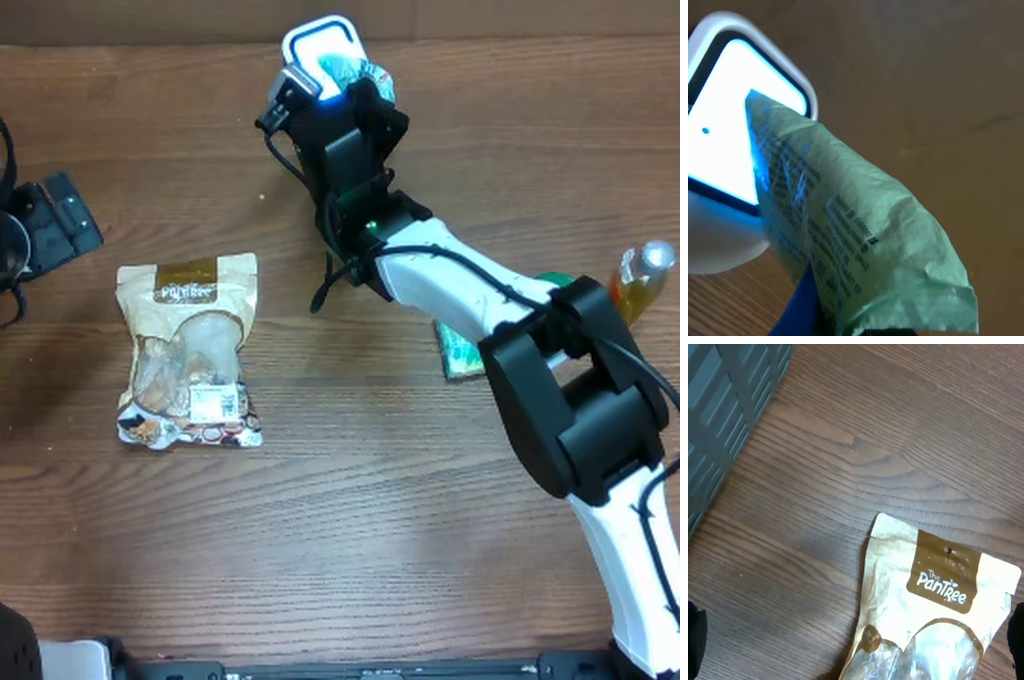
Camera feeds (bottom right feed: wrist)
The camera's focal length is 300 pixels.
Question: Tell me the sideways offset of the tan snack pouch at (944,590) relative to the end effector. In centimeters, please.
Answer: It comes to 8.9 centimeters right.

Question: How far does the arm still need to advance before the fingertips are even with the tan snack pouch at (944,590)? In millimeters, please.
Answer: The tan snack pouch at (944,590) is 147 millimeters ahead.

